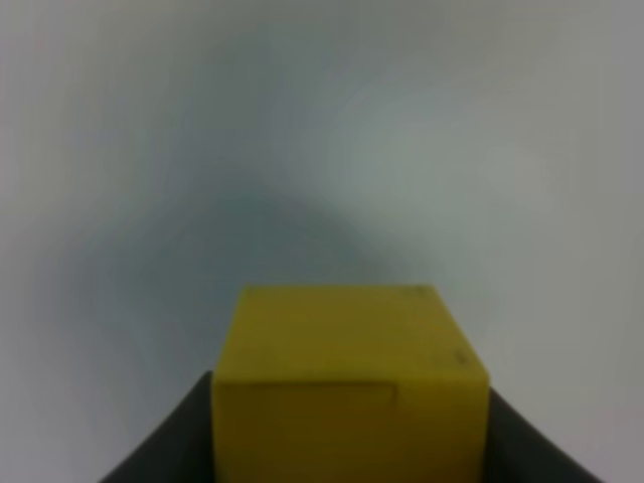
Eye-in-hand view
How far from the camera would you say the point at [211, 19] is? ~0.207m
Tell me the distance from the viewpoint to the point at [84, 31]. ~0.209m
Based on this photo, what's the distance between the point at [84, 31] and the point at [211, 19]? ~0.044m
